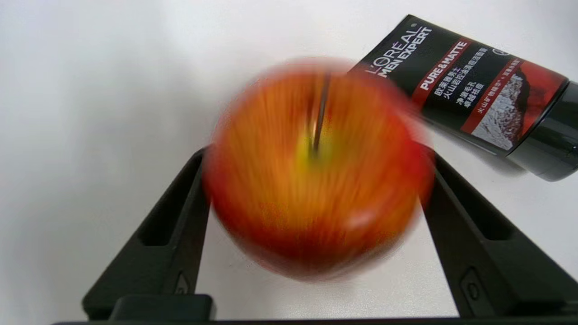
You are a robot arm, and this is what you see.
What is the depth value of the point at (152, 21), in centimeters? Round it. around 20 centimeters
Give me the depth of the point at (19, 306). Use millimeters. around 135 millimeters
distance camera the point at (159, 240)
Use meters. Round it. around 0.08 meters
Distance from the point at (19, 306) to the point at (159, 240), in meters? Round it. around 0.12 meters
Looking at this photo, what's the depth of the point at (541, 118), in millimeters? around 143 millimeters
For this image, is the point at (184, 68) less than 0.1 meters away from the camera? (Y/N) N
